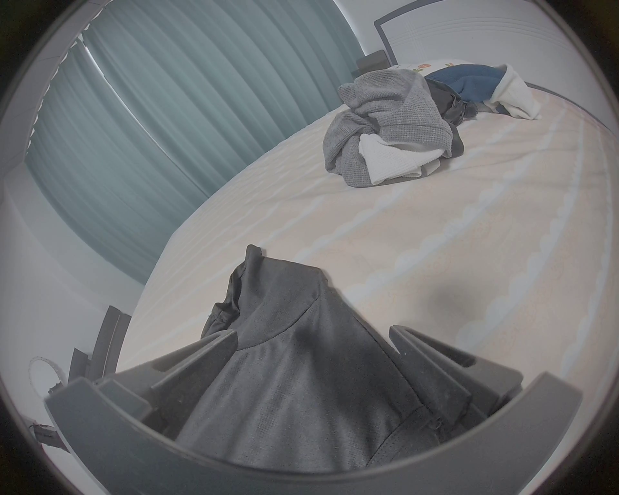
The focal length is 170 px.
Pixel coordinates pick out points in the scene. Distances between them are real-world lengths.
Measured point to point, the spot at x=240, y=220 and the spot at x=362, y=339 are 36.0 centimeters apart.
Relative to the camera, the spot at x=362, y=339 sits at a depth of 10.7 centimeters.
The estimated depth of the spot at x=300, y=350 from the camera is 12.1 centimeters.
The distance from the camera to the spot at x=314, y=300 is 14.3 centimeters.
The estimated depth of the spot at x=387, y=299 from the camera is 12.1 centimeters.
